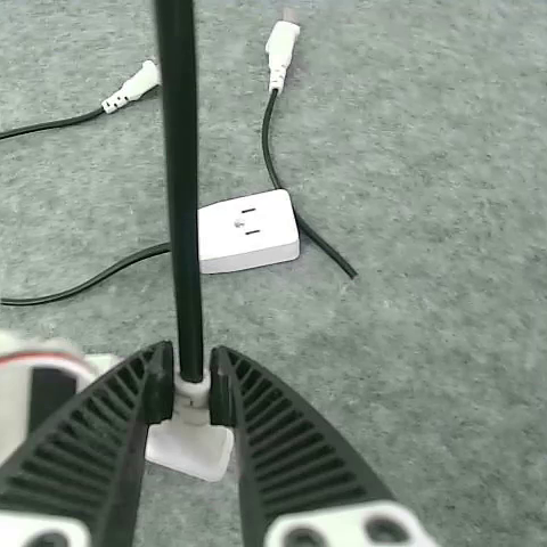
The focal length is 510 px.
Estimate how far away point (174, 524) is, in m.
0.20
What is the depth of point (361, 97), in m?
0.30
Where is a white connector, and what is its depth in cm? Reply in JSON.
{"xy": [147, 79], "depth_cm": 30.6}
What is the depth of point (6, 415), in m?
0.13
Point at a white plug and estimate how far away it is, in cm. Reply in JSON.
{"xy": [246, 233], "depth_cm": 23.6}
